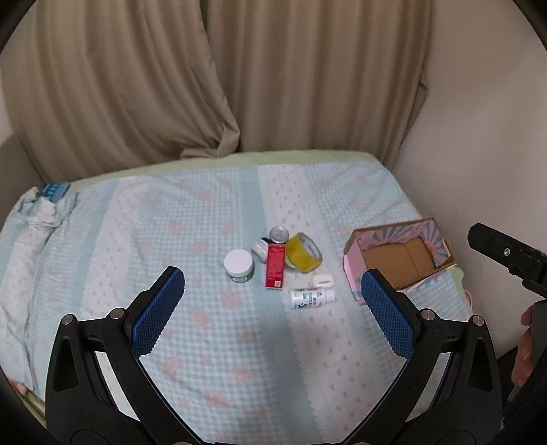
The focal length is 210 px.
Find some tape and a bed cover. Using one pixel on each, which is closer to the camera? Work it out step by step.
Tape: at (303, 252), depth ≈ 48.7 cm
Bed cover: at (249, 370), depth ≈ 34.5 cm
Comparison: 34.5 < 48.7
Answer: bed cover
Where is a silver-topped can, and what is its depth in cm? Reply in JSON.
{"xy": [278, 233], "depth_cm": 55.6}
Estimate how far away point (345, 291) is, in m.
0.487
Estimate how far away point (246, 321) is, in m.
0.425
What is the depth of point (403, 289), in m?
0.402
